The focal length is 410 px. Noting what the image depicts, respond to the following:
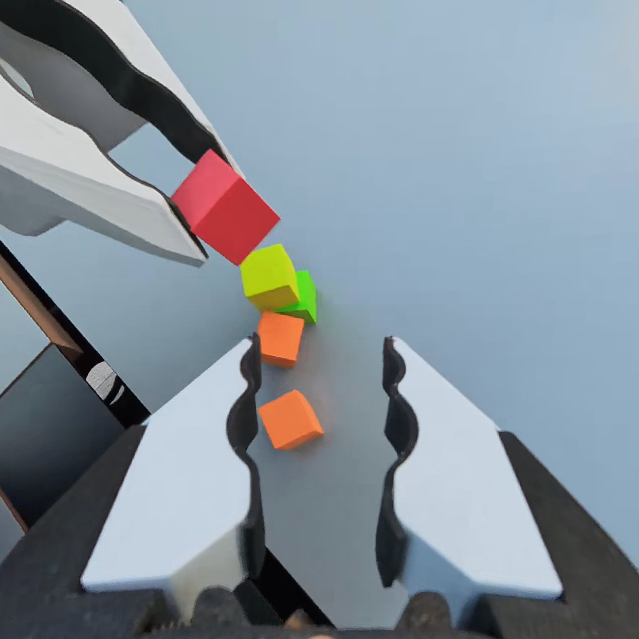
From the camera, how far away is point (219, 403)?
9.7cm

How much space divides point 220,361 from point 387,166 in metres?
0.227

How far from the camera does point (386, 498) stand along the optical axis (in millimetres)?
73

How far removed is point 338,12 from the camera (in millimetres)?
355

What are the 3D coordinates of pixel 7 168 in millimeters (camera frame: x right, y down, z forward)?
(-81, -37, 115)

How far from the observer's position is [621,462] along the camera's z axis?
205 mm

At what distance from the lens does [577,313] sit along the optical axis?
0.237 m

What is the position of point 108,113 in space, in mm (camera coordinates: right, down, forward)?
(-79, -73, 168)

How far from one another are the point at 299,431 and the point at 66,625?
0.176 m

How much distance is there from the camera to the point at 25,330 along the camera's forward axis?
1.044ft

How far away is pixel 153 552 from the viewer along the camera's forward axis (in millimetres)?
62

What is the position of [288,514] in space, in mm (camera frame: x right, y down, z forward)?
(-19, 118, 231)

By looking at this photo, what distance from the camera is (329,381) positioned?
0.254m

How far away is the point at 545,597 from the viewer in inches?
2.16
